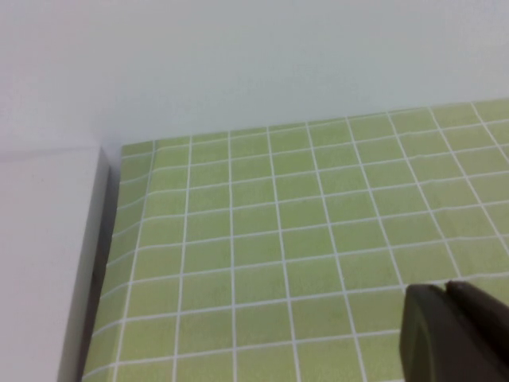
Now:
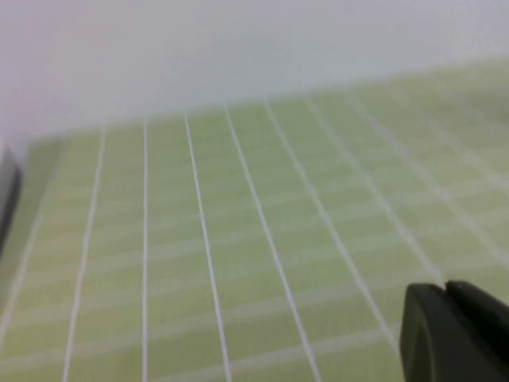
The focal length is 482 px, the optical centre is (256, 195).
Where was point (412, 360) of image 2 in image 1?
on the gripper
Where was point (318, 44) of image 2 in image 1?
[397, 94]
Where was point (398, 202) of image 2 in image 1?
hidden
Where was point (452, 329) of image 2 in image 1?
on the gripper
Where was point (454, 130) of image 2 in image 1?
out of view
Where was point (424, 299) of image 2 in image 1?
on the gripper
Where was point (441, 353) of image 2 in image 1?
on the gripper
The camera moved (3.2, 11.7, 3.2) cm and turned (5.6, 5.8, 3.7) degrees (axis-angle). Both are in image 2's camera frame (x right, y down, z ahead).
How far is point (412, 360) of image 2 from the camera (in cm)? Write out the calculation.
In image 1: it moves with the camera, so can't triangulate
Estimated depth ≈ 10.7 cm
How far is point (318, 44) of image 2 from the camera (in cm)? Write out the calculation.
In image 1: (397, 94)
Lens distortion: small
With the camera's turn undone = (397, 94) rotated by (-5.6, -5.8, -3.7) degrees = (339, 137)
Disparity in y = 137 − 44 = 93 px
Pixels from centre = 137 − 195 = -58 px
Depth = (focal length × move down − pixels from centre × move ahead) / disparity = (482 × 11.7 − (-58) × 3.2) / 93 = (5639.4 − (-185.6)) / 93 = 5825 / 93 = 62.6 cm
